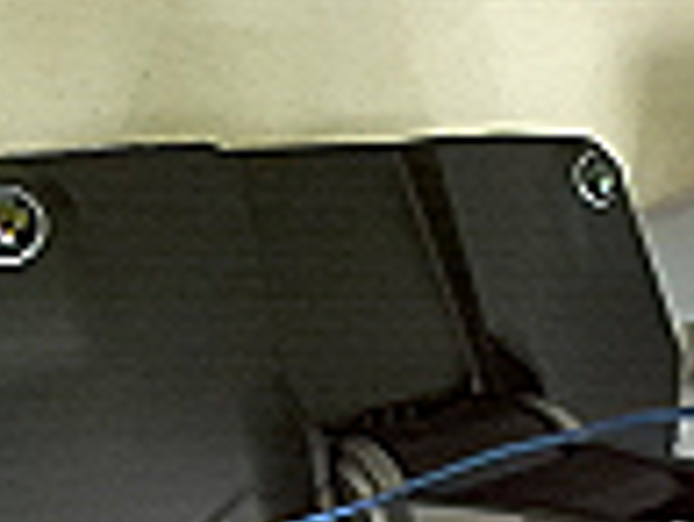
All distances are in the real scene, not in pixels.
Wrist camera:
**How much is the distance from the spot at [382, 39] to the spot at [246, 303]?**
roughly 0.609 m

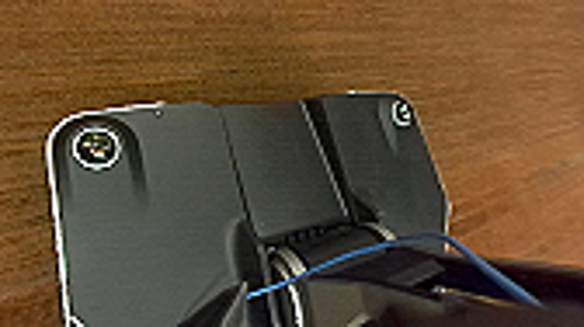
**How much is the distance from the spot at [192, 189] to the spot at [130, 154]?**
roughly 0.093 m

